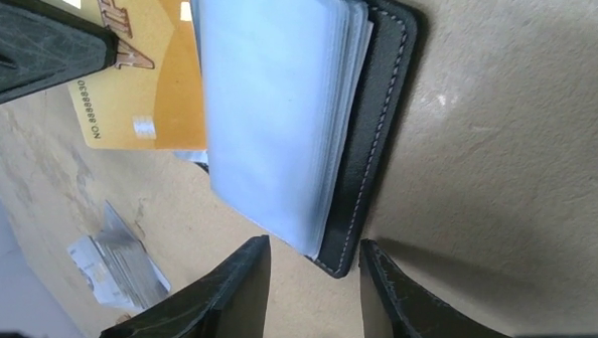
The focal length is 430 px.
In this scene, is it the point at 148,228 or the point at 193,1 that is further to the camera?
the point at 148,228

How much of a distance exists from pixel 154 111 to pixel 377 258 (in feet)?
0.360

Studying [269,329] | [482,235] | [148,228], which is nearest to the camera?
[482,235]

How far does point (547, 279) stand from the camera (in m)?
0.110

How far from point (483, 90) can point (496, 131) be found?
1.1 centimetres

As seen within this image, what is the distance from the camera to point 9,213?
2.231ft

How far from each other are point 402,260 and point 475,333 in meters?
0.076

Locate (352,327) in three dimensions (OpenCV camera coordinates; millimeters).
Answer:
(23, 68, 181)

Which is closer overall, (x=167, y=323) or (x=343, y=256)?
(x=167, y=323)

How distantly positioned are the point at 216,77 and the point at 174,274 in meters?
0.191

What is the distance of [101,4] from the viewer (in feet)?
0.524

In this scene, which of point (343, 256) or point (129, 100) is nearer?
point (343, 256)

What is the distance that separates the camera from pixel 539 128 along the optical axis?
98 mm

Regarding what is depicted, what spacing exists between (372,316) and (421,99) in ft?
0.193

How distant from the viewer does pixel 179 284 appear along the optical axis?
0.304m

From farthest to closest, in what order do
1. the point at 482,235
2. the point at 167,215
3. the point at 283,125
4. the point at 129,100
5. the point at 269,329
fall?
the point at 167,215
the point at 269,329
the point at 129,100
the point at 283,125
the point at 482,235

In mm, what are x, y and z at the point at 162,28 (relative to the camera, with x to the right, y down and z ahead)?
(-49, -51, 162)

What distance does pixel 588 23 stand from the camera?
0.083 meters

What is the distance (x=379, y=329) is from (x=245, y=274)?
1.41 inches

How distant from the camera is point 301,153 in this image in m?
0.141

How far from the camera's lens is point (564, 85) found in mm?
90

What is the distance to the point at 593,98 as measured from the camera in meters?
0.087

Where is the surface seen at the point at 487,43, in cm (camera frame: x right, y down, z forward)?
(4.5, -3.0, 9.9)
